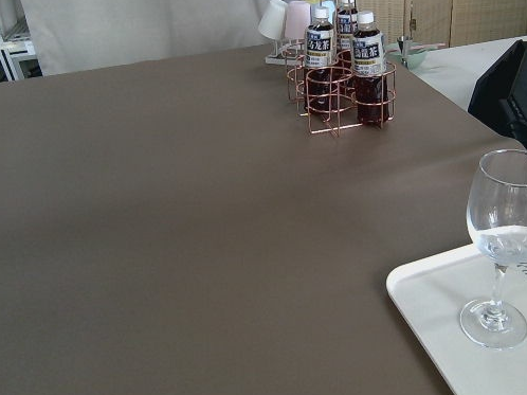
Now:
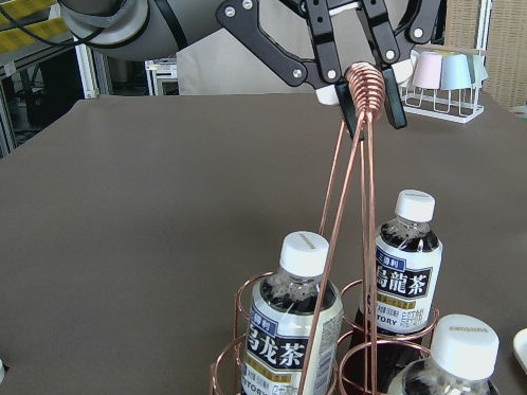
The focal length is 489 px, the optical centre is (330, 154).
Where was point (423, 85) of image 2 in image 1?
[295, 36]
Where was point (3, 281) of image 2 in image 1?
out of view
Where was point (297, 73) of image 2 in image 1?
moved
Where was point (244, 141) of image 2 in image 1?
[116, 120]
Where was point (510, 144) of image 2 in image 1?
hidden
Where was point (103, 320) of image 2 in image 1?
out of view
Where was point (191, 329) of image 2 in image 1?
[74, 336]
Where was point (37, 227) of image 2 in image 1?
out of view
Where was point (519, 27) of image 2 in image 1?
out of view
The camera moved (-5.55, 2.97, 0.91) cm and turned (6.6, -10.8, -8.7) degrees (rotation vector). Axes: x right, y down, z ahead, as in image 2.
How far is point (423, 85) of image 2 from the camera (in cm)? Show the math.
Match in image 1: (295, 36)
Lens distortion: small
Corrected for the turn = (295, 36) rotated by (-6.6, 10.8, 8.7) degrees = (401, 97)
Disparity in x = 401 − 423 = -22 px
Pixels from centre = 401 − 330 = 71 px
Depth = (focal length × move right − pixels from centre × move ahead) / disparity = (489 × (-5.55) − 71 × 0.91) / (-22) = (-2713.95 − 64.61) / (-22) = -2778.56 / (-22) = 126.3 cm
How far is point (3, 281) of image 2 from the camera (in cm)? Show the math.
Match in image 1: out of view, so can't triangulate
Estimated depth ≈ 64.7 cm
